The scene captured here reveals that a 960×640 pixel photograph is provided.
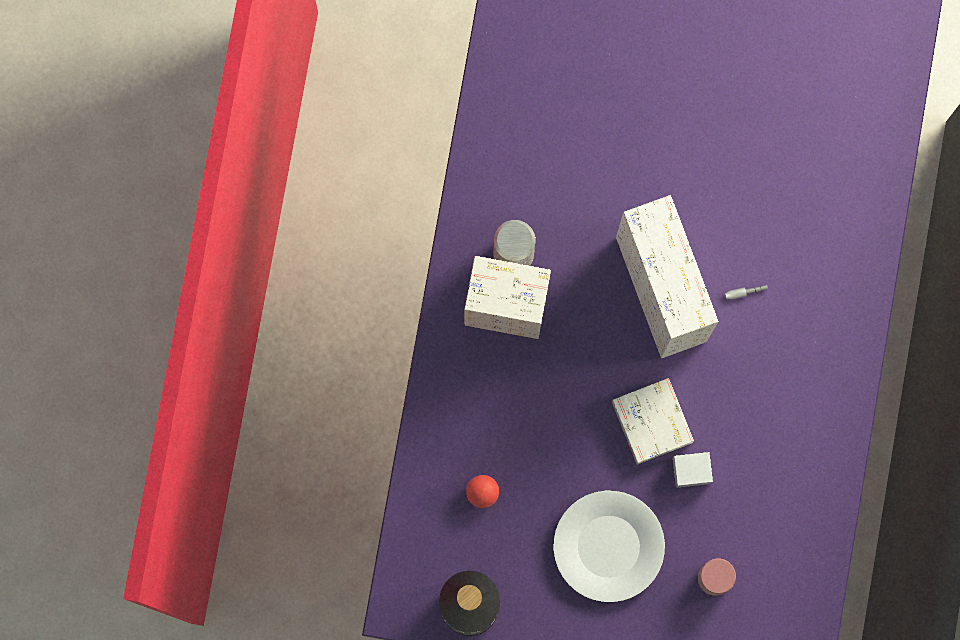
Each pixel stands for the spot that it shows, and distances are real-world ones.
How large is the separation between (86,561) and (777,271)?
139.3 centimetres

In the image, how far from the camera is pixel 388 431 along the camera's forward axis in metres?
5.235

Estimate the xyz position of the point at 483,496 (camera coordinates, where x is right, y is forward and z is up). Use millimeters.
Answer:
(5, 4281, -228)

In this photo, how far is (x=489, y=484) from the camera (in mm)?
4285

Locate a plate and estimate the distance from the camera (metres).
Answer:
[609, 546], 4.310 metres

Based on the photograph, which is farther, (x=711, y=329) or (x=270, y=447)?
(x=270, y=447)

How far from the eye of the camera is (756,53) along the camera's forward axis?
4394 mm

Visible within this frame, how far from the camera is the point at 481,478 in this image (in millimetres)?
4289

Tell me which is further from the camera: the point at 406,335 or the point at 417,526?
the point at 406,335

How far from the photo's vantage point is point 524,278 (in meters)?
4.191

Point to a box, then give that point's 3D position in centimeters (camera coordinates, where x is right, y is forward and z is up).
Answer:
(666,276), at (23.3, 413.6, 5.4)

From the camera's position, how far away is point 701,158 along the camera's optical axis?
4.377 meters

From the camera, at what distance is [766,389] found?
14.237 feet

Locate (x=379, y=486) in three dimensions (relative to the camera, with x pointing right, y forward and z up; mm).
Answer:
(-159, 5224, -263)

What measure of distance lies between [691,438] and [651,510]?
107mm

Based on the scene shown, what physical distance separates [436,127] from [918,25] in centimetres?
111.1

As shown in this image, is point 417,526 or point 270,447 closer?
point 417,526

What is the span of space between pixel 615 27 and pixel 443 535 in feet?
2.335

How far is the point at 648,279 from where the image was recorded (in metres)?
4.137
